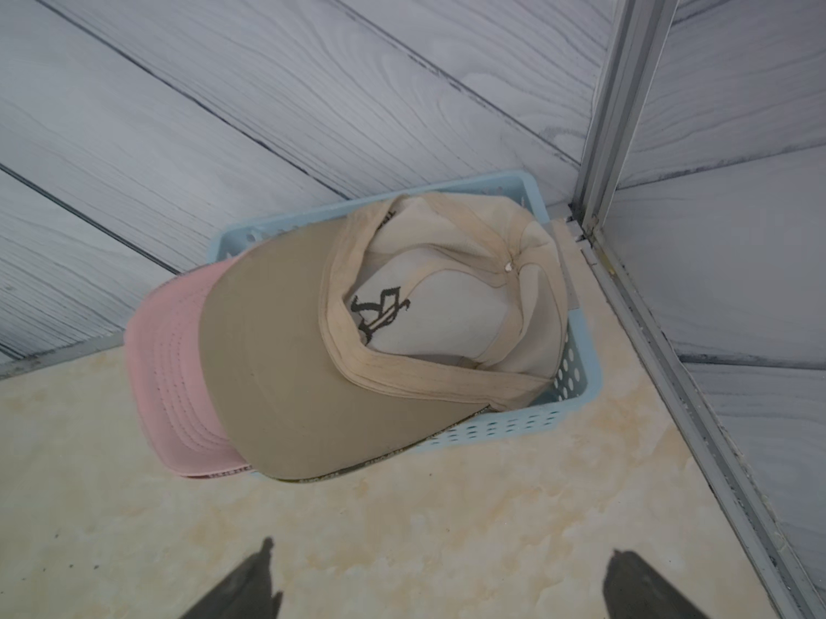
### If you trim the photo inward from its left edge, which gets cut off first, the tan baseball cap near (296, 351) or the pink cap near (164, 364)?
the pink cap

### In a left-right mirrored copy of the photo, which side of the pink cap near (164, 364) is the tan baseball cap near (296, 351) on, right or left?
left

